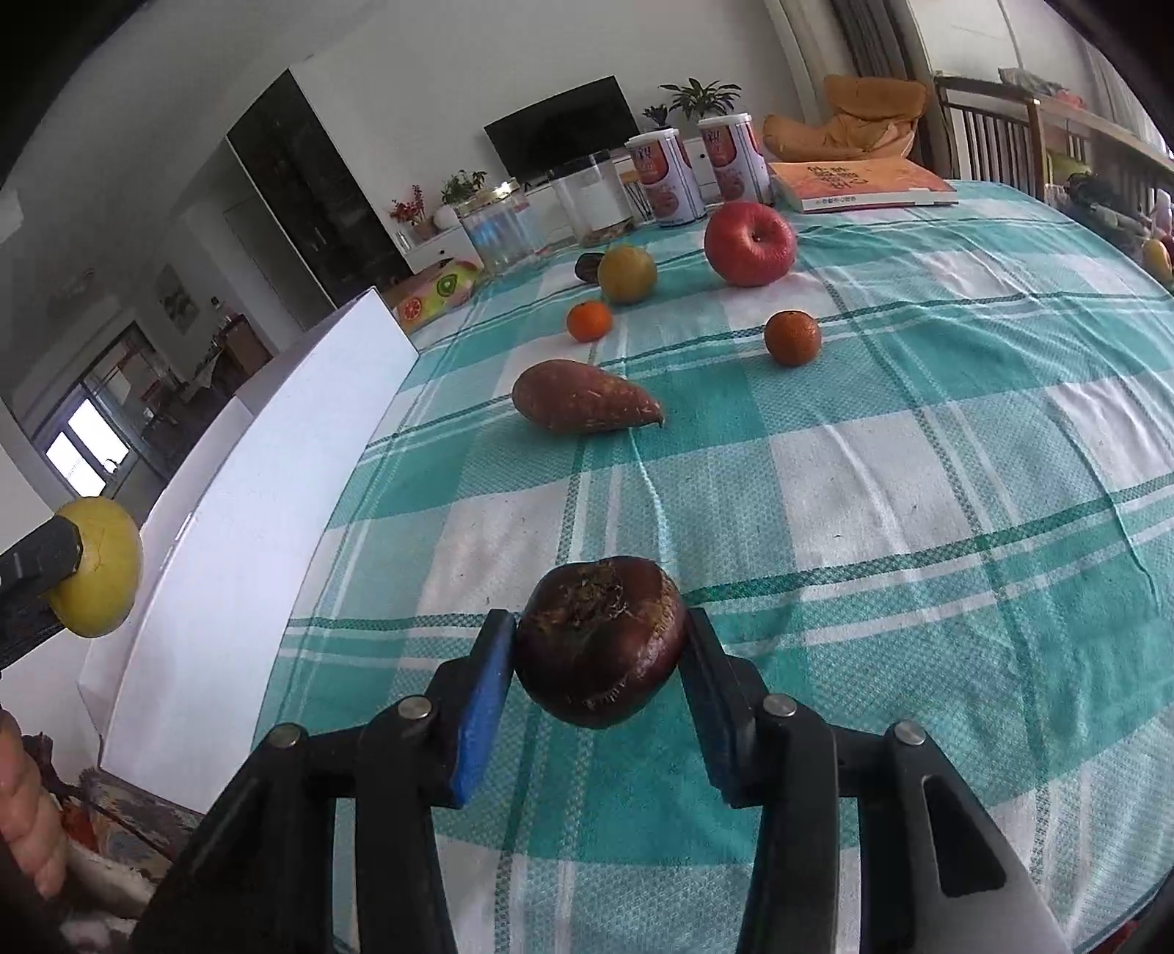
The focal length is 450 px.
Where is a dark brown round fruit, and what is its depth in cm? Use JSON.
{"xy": [600, 639], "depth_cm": 10.1}
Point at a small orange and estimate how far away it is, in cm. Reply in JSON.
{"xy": [791, 336], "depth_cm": 21.2}
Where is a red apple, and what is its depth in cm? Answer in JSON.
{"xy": [749, 243], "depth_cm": 26.1}
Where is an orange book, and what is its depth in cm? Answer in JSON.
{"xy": [859, 184], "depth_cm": 33.8}
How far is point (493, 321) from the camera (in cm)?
44.4
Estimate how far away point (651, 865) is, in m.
0.104
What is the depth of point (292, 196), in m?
2.155
